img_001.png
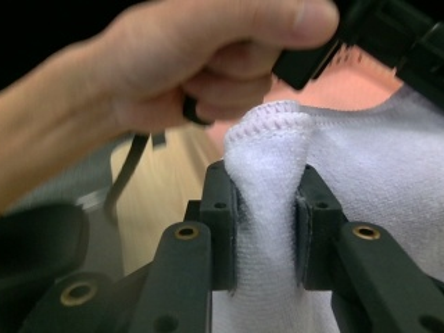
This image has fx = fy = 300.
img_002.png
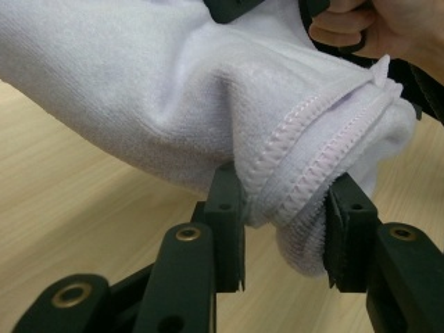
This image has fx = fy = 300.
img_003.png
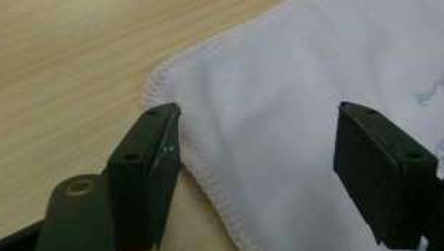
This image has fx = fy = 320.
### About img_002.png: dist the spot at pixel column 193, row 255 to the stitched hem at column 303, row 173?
Approx. 4.0 cm.

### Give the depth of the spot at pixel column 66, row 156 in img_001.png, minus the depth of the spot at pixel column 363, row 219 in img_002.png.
11.1 cm.

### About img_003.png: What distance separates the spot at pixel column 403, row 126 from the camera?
Approx. 14.1 cm.

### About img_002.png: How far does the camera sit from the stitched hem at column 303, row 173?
Approx. 8.5 cm.

